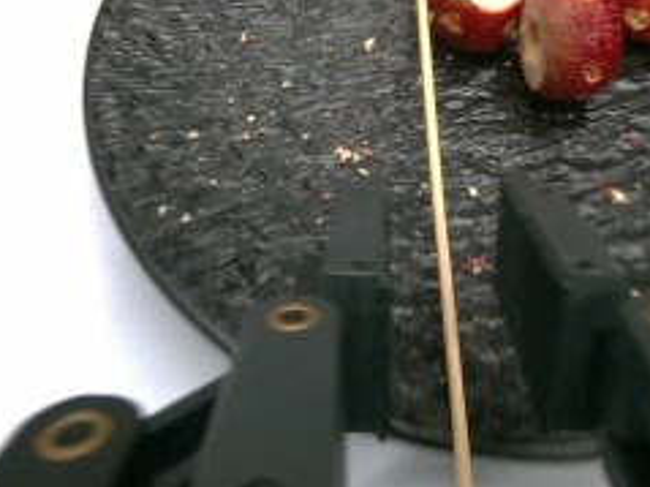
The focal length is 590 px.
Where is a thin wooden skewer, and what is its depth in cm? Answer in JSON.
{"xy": [460, 447], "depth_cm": 10.5}
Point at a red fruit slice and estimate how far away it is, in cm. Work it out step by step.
Pixel: (569, 20)
Edge pixels: (520, 39), (621, 39)
Size in the image = 621 − 520 = 101 px
Actual size ≈ 2.6 cm
Distance from the camera = focal length × actual size / size in the image = 590 × 2.6 / 101 = 15.2 cm
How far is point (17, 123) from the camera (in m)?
0.161
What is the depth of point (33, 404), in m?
0.125
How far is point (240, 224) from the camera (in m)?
0.131
